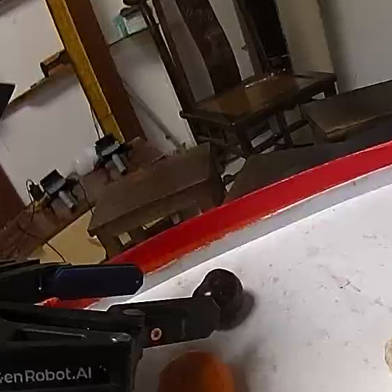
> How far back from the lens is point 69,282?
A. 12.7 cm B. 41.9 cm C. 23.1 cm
C
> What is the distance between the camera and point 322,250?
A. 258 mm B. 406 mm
A
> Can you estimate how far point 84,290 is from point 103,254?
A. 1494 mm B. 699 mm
A
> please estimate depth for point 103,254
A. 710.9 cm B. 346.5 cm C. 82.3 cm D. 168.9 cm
D
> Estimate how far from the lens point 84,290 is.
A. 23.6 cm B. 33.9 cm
A
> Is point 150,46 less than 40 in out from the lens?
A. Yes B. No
B
